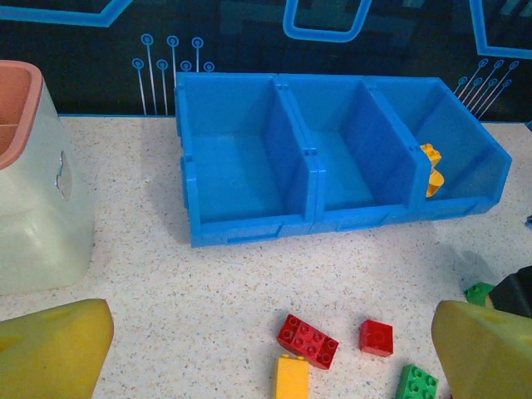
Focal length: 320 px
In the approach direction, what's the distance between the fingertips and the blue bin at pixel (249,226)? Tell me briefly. 25.6 cm more.
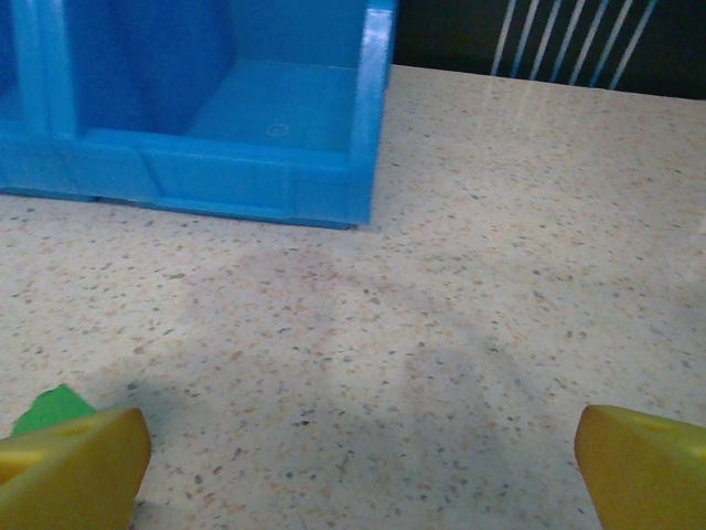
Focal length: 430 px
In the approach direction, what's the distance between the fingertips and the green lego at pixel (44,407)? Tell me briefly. 3.7 cm more.
